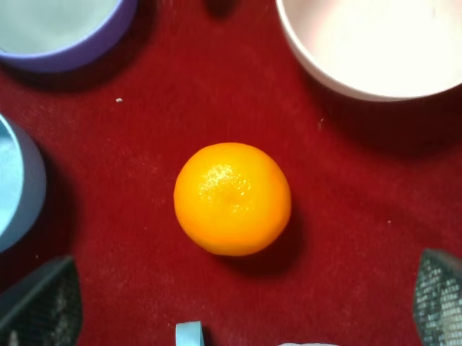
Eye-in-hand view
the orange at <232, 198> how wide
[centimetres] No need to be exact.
That'd be about 7 centimetres.
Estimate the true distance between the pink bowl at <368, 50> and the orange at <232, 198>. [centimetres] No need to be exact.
~17 centimetres
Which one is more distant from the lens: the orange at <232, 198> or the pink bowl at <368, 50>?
The pink bowl is further away.
